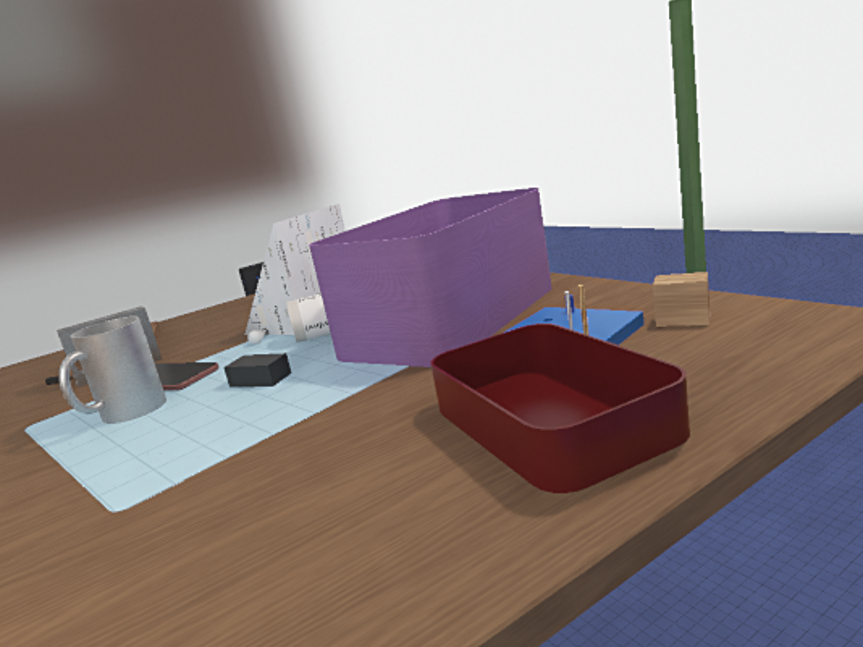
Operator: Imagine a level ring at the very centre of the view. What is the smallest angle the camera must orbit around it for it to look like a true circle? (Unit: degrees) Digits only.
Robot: 74
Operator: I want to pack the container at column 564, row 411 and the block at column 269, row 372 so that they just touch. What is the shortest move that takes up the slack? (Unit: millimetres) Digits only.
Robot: 239
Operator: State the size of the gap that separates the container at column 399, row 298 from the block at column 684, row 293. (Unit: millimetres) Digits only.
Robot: 183
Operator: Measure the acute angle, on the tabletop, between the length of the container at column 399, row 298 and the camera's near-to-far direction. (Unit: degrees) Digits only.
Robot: 36
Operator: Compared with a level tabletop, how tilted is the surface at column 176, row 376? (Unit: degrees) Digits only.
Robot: 1
